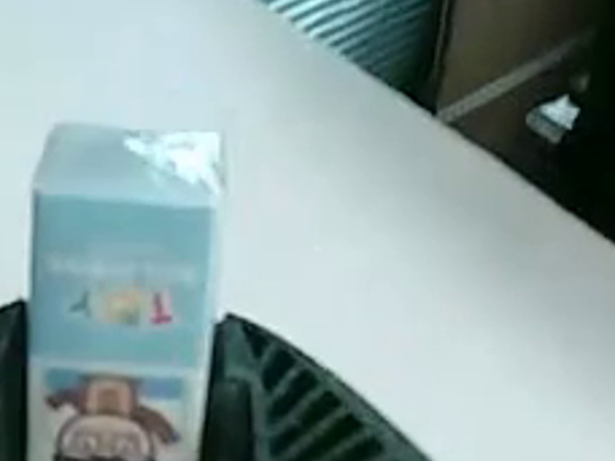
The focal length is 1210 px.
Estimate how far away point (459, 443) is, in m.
0.471
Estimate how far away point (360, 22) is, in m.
1.304
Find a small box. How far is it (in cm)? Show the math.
Location: (122, 233)
Edges: (27, 425), (200, 437)
Apparent size = sqrt((200 - 27)**2 + (437 - 425)**2) = 173 px
Physical size ~ 1.8 cm
Distance = focal length * physical size / apparent size = 1210 * 1.8 / 173 = 12.6 cm
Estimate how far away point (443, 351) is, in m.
0.505
